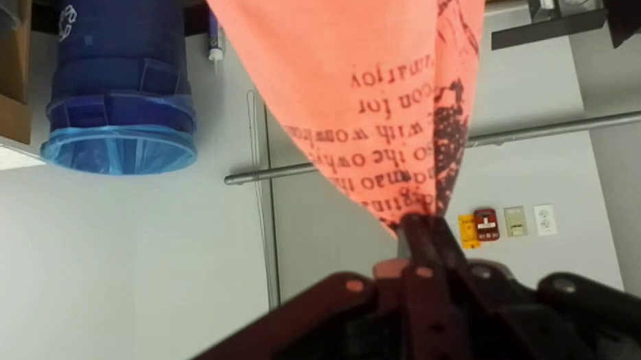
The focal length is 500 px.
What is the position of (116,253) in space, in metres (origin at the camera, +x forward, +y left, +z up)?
(2.107, 0.852, -0.308)

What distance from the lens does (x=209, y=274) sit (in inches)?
83.52

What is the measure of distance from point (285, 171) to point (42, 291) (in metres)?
1.080

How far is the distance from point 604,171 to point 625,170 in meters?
0.072

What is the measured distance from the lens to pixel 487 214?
1880mm

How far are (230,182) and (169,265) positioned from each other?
44.2 centimetres

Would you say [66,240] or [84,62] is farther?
[66,240]

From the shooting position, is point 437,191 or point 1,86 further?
point 1,86

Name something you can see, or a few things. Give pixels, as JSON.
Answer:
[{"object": "light blue bag", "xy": [121, 147]}]

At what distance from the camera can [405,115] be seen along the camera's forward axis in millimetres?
155

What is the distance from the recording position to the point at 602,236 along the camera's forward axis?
177.9 centimetres

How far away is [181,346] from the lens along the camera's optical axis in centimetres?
206.8

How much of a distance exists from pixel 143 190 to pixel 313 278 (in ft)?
2.843

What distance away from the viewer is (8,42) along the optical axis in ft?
6.398

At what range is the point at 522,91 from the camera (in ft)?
6.373

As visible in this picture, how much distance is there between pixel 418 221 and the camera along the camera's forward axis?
0.157 meters

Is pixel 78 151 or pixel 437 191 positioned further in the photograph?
pixel 78 151

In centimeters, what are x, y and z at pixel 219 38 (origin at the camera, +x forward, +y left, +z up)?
(235.8, 47.0, 65.8)
